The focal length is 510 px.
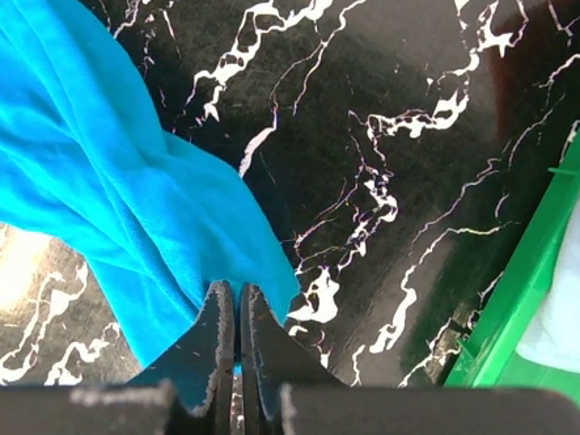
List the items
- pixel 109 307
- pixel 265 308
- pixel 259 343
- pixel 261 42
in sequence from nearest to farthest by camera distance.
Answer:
pixel 259 343 < pixel 265 308 < pixel 261 42 < pixel 109 307

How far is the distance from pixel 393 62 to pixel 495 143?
0.084m

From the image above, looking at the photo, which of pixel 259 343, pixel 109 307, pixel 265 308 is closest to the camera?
pixel 259 343

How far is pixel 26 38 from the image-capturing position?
0.318 m

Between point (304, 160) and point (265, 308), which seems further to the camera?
point (304, 160)

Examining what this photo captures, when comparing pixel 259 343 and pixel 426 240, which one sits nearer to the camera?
pixel 259 343

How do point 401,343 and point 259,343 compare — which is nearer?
point 259,343

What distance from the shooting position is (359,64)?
0.334m

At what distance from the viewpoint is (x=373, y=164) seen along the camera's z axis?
13.56 inches

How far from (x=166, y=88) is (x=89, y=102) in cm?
5.1

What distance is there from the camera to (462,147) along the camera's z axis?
0.343 meters

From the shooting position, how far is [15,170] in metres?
0.332

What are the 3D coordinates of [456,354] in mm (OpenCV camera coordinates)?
(115, 95, 365)

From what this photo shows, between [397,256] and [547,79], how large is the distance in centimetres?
14.5

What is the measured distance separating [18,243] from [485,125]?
329mm

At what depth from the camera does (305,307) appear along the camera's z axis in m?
0.359

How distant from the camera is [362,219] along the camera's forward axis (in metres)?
0.350

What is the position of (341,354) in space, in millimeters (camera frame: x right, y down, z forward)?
(35, 97, 365)

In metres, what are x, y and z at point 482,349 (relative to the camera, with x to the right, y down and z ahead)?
(0.113, 0.078, 0.311)

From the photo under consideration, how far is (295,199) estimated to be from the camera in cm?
34.8

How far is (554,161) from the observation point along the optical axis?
34.5 centimetres

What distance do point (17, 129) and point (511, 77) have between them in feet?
1.051

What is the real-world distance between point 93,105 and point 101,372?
0.637ft
